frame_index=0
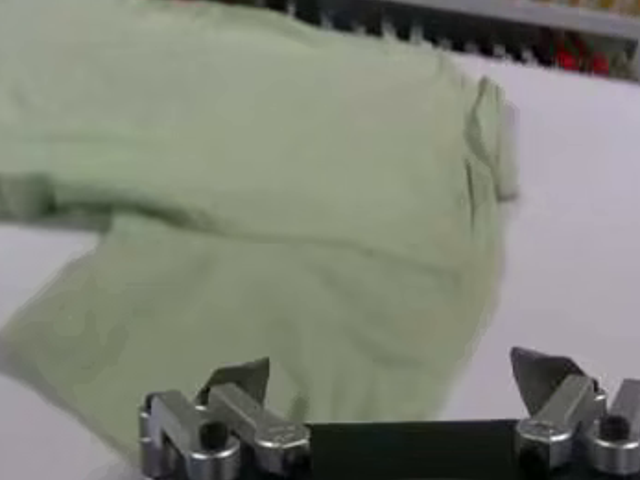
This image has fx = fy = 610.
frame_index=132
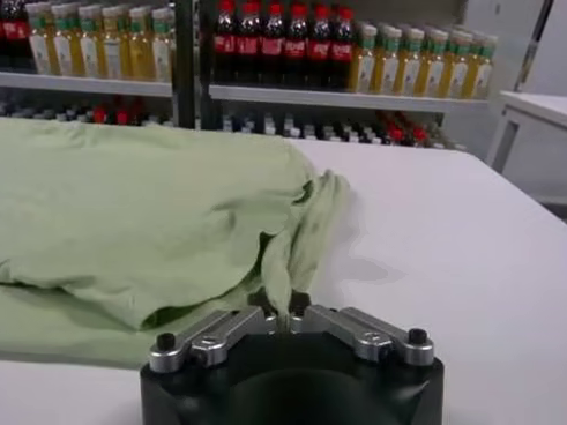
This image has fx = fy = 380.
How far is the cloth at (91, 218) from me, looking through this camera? 12.4 inches
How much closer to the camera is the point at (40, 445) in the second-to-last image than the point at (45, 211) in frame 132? 4.5 inches
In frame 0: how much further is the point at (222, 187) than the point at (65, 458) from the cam 4.9 inches
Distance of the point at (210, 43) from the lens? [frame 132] 45.4 inches
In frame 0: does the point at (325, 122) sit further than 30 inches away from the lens No
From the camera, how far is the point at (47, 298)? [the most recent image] 8.9 inches
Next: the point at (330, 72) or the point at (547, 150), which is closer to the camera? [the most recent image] The point at (330, 72)
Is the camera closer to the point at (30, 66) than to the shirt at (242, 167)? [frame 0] No
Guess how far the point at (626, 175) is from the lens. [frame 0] 14.7 inches
